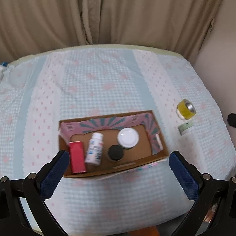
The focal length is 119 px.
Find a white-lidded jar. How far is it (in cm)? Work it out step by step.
Location: (128, 137)
Edge pixels: (120, 130), (136, 144)
Size in the image = √((136 - 120)² + (144 - 130)²) = 21 px
Actual size ≈ 7.5 cm
Distance from the camera = focal length · actual size / size in the image = 119 · 7.5 / 21 = 42.5 cm
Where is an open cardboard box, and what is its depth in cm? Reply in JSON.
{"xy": [160, 156], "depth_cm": 36.2}
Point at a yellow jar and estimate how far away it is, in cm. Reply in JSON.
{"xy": [186, 108], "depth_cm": 50.7}
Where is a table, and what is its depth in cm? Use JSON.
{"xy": [100, 81], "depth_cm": 58.7}
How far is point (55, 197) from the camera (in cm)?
31.1
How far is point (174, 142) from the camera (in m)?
0.490
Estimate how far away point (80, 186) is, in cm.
35.1
